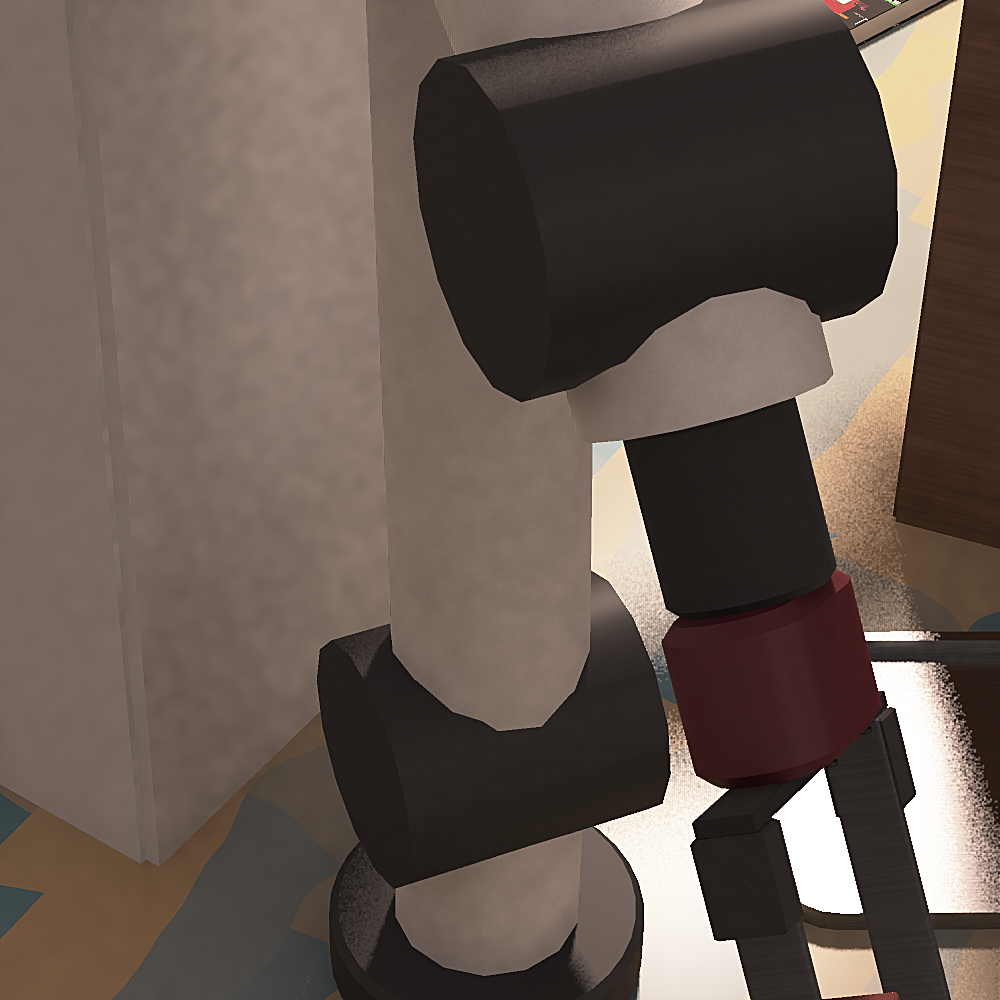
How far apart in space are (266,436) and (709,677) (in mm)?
449

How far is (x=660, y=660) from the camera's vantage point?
1542mm

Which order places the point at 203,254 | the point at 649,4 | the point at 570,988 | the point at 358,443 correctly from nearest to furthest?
the point at 649,4 < the point at 203,254 < the point at 570,988 < the point at 358,443

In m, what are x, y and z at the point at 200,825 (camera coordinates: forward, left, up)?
(1.453, 0.140, -0.152)

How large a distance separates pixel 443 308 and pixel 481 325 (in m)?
0.157

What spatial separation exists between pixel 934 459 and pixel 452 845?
439 millimetres

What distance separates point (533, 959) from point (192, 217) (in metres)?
0.358

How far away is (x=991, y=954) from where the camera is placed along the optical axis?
1405 millimetres

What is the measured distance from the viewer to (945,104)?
1906 millimetres

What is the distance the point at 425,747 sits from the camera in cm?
123.8

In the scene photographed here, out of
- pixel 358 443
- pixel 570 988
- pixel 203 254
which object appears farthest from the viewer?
pixel 358 443

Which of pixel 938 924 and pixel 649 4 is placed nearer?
pixel 649 4

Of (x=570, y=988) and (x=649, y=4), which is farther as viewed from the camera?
(x=570, y=988)

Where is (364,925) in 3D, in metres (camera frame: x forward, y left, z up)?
(1.366, 0.060, -0.187)

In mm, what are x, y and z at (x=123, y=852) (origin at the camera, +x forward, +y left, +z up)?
(1440, 175, -163)

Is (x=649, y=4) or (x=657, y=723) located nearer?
(x=649, y=4)

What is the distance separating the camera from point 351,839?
145.0cm

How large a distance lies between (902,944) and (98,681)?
1.499 feet

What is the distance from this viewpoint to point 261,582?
140.8cm

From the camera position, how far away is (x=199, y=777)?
4.702 ft

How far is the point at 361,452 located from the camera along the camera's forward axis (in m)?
1.440

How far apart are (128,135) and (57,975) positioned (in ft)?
1.353

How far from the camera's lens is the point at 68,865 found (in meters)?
1.435
